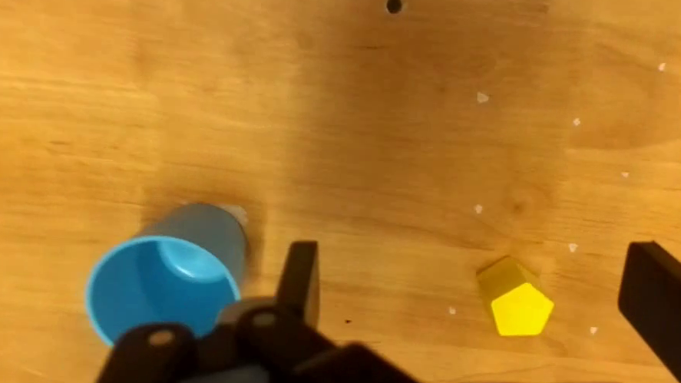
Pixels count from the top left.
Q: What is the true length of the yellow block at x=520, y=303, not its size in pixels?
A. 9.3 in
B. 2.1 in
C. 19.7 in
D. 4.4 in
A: B
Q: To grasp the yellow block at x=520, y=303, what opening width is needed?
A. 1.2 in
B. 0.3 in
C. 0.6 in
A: A
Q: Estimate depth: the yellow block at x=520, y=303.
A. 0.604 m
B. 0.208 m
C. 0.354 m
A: C
